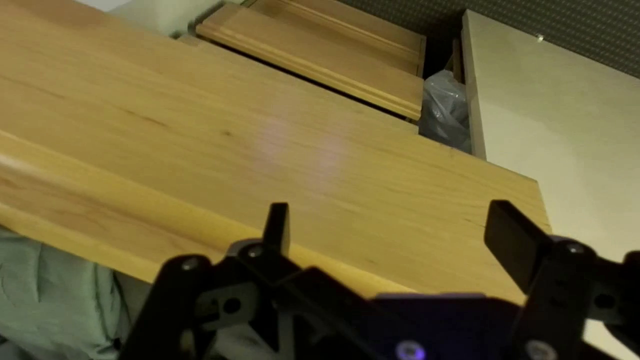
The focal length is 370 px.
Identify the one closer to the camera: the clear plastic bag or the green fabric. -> the green fabric
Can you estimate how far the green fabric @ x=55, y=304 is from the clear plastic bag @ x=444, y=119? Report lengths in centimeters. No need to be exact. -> about 102 centimeters
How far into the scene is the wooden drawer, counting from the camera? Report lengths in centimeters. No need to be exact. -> about 106 centimeters
